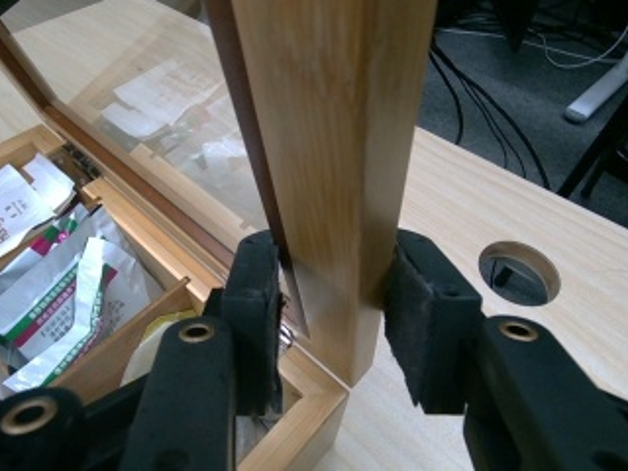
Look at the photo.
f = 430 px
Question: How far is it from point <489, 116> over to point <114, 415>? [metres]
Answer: 1.554 metres

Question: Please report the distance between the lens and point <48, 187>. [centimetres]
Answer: 21.7 centimetres

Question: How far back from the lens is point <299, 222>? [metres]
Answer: 0.081 metres

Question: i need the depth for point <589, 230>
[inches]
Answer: 12.0 inches

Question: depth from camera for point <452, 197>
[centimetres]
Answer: 32.0 centimetres

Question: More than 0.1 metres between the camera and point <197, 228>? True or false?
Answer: true

